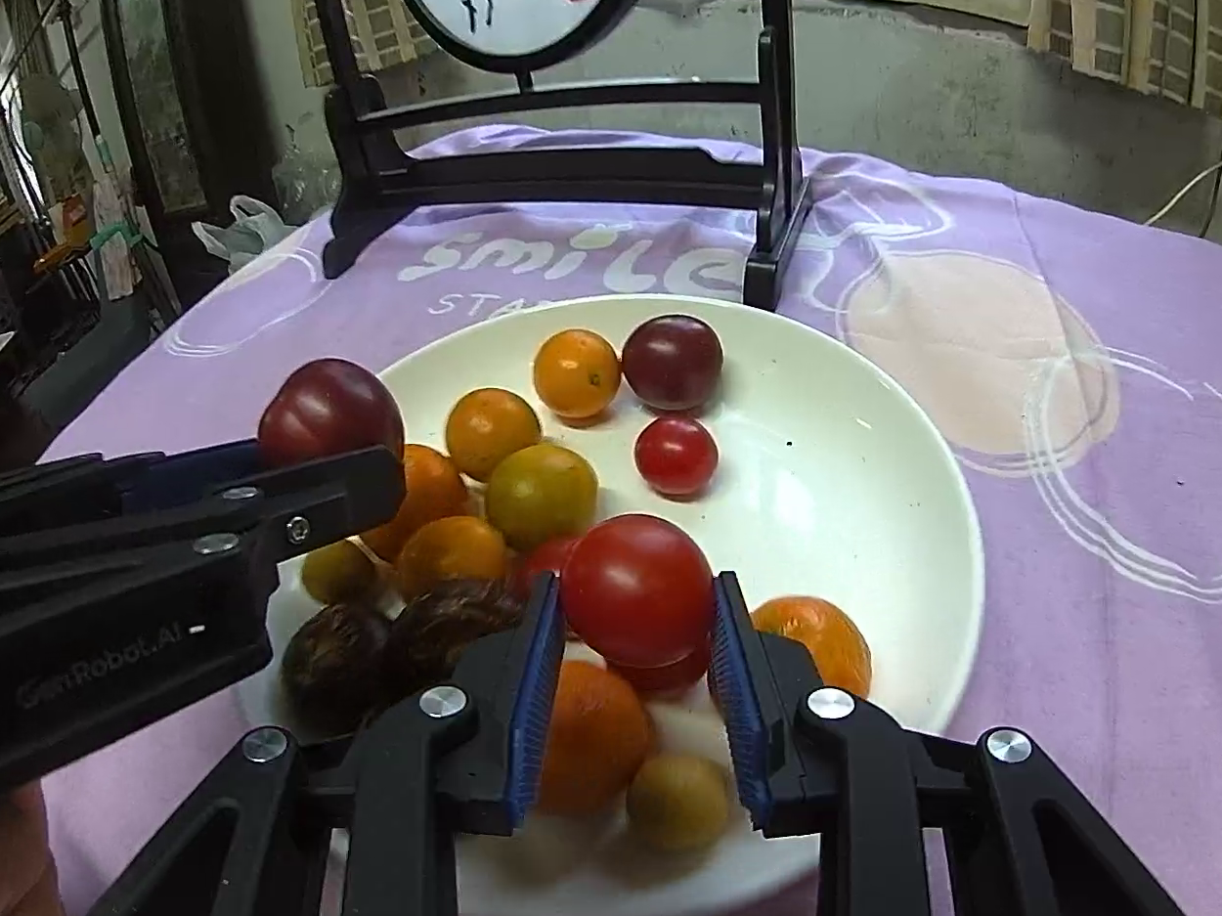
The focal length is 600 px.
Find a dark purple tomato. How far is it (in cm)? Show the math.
Pixel: (670, 360)
Opposite edges: (622, 363), (721, 363)
Apparent span = 721 - 622 = 99 px
True span: about 4.1 cm
Depth = focal length * true span / apparent span = 600 * 4.1 / 99 = 24.8 cm
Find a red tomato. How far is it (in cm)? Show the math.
Pixel: (636, 598)
Opposite edges: (636, 513), (636, 667)
Apparent span = 667 - 513 = 154 px
True span: about 3.0 cm
Depth = focal length * true span / apparent span = 600 * 3.0 / 154 = 11.7 cm
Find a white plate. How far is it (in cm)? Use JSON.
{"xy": [838, 497], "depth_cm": 21.5}
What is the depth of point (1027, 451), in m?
0.217
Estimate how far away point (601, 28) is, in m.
0.282
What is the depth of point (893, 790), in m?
0.058
